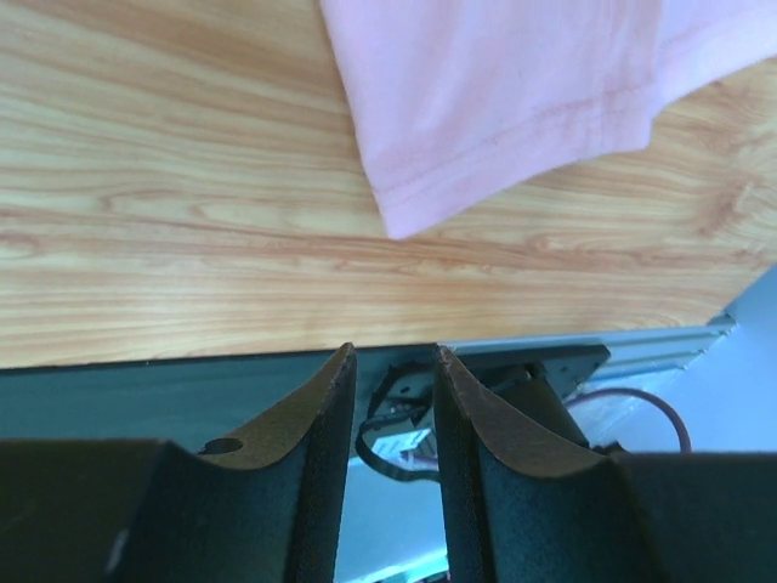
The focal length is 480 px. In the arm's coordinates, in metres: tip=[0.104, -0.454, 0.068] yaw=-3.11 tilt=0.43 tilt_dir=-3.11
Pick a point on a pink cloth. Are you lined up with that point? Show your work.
Pink cloth: pixel (476, 96)
Where the gripper would land: (333, 247)
Gap right in the image ≈ 0.053 m
Gap up in the image ≈ 0.051 m
Image right, in the arm's axes = (cos(yaw), sin(yaw)) = (cos(-3.11), sin(-3.11)) = (-1.000, -0.032)
Image up, in the arm's axes = (-sin(yaw), cos(yaw)) = (0.032, -1.000)
Move = gap right × image right + gap up × image up = 0.053 × (-1.000, -0.032) + 0.051 × (0.032, -1.000) = (-0.051, -0.053) m
New position = tip + move = (0.104, -0.454) + (-0.051, -0.053) = (0.053, -0.507) m
Length of the move = √((-0.051)² + (-0.053)²) = 0.074 m
Lined up (within 0.02 m)? 0.074 ≥ 0.02, so no
